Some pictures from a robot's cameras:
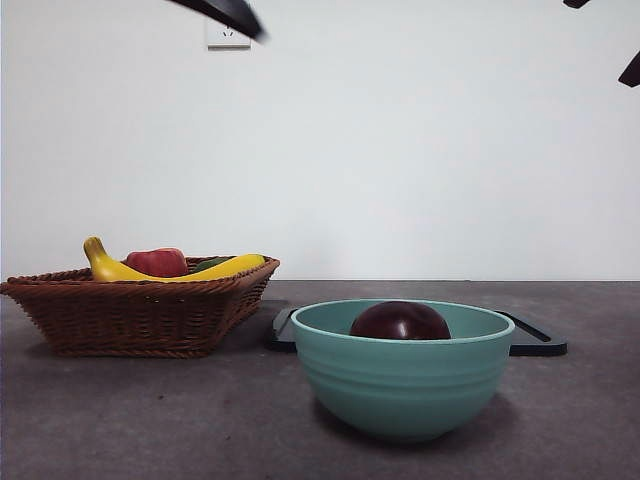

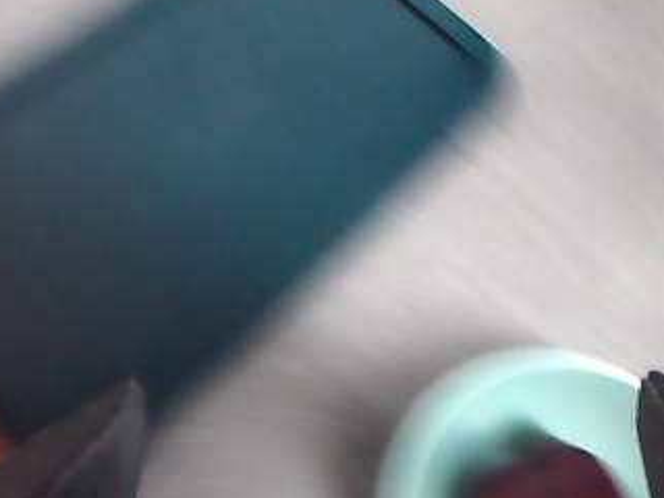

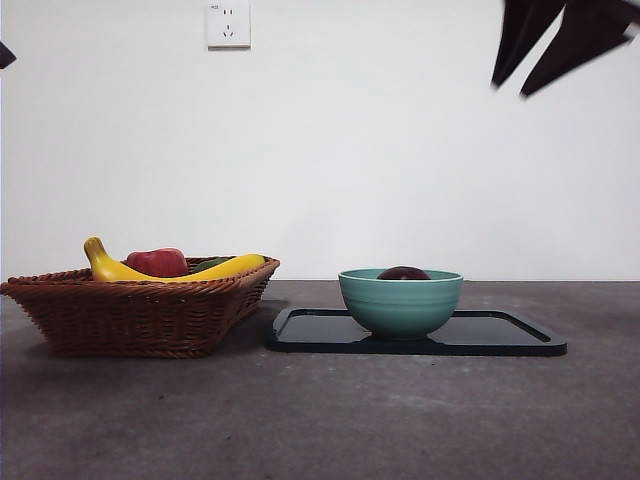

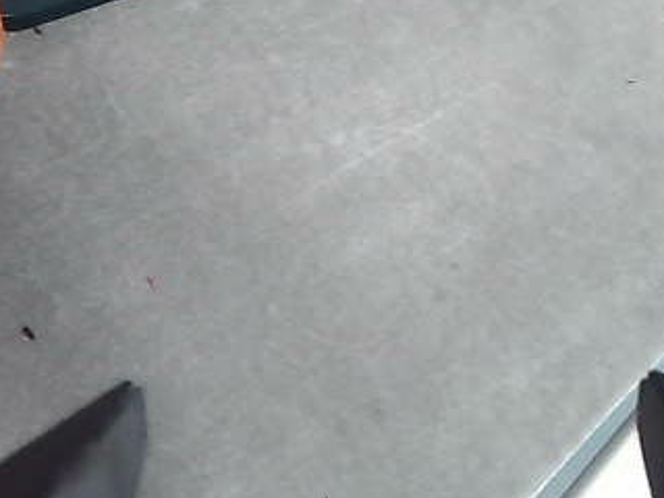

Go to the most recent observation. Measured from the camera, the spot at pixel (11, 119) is 0.348m away.
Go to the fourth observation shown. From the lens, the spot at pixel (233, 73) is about 0.393m away.
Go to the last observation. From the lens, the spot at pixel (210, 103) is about 0.383m away.
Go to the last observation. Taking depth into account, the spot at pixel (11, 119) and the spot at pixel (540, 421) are 0.231m apart.
